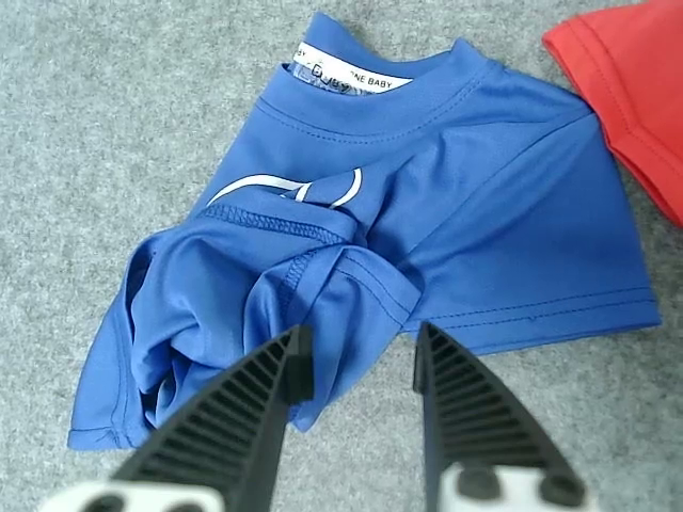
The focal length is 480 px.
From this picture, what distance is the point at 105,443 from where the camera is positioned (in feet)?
0.842

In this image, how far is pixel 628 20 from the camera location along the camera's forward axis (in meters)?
0.220

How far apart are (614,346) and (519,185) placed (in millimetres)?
85

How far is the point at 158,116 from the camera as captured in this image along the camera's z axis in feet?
0.966

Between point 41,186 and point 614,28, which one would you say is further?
point 41,186

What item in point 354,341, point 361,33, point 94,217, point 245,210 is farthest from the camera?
point 94,217

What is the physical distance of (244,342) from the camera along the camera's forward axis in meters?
0.194

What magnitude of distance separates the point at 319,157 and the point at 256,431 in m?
0.182

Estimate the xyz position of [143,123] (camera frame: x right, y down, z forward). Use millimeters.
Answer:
(-120, -82, 297)

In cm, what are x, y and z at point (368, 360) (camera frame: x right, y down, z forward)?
(1.4, 5.1, 23.7)

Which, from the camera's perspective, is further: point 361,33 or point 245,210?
point 361,33

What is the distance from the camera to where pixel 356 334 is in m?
0.232

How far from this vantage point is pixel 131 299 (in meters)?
0.253

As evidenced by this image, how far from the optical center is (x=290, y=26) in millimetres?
278

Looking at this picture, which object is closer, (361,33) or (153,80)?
(361,33)

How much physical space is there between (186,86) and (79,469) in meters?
0.234

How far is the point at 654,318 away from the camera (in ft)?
0.697

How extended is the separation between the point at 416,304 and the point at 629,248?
9.8cm

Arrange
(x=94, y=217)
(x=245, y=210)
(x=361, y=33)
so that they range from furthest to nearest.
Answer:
(x=94, y=217) → (x=361, y=33) → (x=245, y=210)

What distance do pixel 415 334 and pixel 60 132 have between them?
0.848ft

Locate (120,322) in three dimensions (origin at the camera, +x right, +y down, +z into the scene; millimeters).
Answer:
(-111, 33, 245)

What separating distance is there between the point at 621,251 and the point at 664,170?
0.129 feet

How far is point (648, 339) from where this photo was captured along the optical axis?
0.217m
